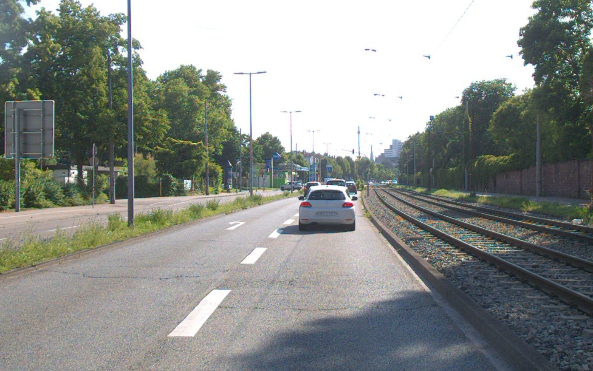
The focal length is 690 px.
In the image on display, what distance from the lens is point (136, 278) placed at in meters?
11.1

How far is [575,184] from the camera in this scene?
1678 inches

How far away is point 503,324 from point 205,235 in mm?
14393

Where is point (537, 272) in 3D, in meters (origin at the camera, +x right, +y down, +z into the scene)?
(3.99, 1.36, 11.14)

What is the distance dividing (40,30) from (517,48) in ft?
103

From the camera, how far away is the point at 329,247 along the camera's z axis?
16.3 metres

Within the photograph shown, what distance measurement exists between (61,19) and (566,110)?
38850mm

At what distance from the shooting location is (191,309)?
8.43 meters

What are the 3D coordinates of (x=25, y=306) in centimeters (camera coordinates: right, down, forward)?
(-334, 143, 871)

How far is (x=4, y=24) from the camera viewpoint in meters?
46.8

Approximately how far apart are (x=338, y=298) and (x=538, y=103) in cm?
3660

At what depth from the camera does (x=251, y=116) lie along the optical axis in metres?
47.8

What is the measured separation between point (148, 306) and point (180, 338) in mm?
1888

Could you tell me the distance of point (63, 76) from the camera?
51.9m

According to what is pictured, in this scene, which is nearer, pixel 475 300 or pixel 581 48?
pixel 475 300

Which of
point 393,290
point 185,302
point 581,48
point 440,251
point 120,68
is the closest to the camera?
point 185,302

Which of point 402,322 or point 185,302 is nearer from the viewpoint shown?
point 402,322

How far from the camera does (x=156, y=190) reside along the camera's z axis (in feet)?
242

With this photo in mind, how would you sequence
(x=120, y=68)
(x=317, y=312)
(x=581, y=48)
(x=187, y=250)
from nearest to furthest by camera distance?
(x=317, y=312)
(x=187, y=250)
(x=581, y=48)
(x=120, y=68)

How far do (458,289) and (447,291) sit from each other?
0.32 meters

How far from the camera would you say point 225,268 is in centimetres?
1247

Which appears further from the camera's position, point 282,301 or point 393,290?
point 393,290

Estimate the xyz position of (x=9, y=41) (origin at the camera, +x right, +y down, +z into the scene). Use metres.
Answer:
(-18.74, -9.02, 45.95)
